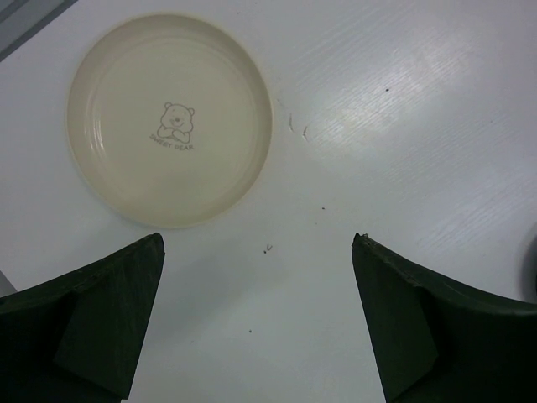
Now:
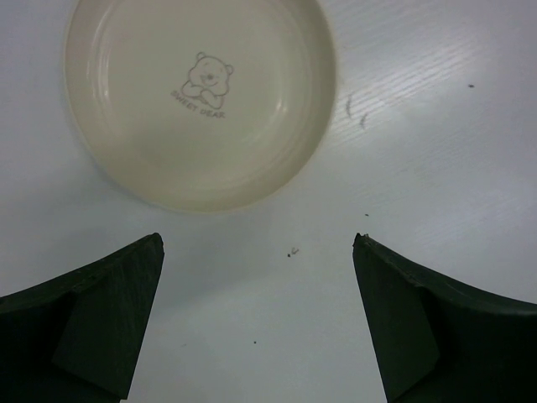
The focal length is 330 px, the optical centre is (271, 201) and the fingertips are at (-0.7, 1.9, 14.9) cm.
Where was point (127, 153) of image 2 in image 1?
[123, 187]
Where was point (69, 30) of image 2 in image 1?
[67, 104]
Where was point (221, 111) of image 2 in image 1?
[190, 144]
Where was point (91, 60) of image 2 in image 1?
[86, 122]
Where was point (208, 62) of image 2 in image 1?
[174, 108]
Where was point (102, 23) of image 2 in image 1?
[91, 95]
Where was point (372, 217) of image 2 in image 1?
[329, 211]
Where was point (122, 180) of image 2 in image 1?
[122, 209]
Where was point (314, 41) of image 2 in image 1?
[251, 78]
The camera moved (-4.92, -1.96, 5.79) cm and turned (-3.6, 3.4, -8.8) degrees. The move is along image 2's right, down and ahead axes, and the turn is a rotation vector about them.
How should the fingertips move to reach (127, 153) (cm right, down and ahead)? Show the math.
Match in image 1: (123, 187)
Lens distortion: small
With the camera's turn undone = (123, 187) rotated by (3.6, -3.4, 8.8) degrees = (103, 141)
Shift in x = 103 - 127 = -24 px
Pixels from centre = 103 - 271 = -168 px
Depth = (focal length * move right - pixels from centre * move ahead) / shift = (330 * (-4.92) - (-168) * 5.79) / (-24) = (-1623.6 - (-972.72)) / (-24) = -650.88 / (-24) = 27.1 cm
Right of the camera = (x - centre x) * depth / focal length = (127 - 271) * 27.1 / 330 = -11.8 cm
Down from the camera = (y - centre y) * depth / focal length = (153 - 201) * 27.1 / 330 = -3.9 cm
Offset = (right, down, depth) - fingertips = (-11.8, -3.9, 27.1) - (-0.7, 1.9, 14.9) = (-11.1, -5.8, 12.2) cm
Would closing now pinch that exact spot? no
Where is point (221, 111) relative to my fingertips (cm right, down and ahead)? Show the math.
Match in image 1: (190, 144)
Lens distortion: small
With the camera's turn undone = (190, 144) rotated by (3.6, -3.4, 8.8) degrees = (179, 108)
Shift in x = 179 - 221 = -42 px
Pixels from centre = 179 - 271 = -92 px
Depth = (focal length * move right - pixels from centre * move ahead) / shift = (330 * (-4.92) - (-92) * 5.79) / (-42) = (-1623.6 - (-532.68)) / (-42) = -1090.92 / (-42) = 26.0 cm
Right of the camera = (x - centre x) * depth / focal length = (221 - 271) * 26.0 / 330 = -3.9 cm
Down from the camera = (y - centre y) * depth / focal length = (111 - 201) * 26.0 / 330 = -7.1 cm
Offset = (right, down, depth) - fingertips = (-3.9, -7.1, 26.0) - (-0.7, 1.9, 14.9) = (-3.2, -9.0, 11.1) cm
Would closing now pinch that exact spot? no
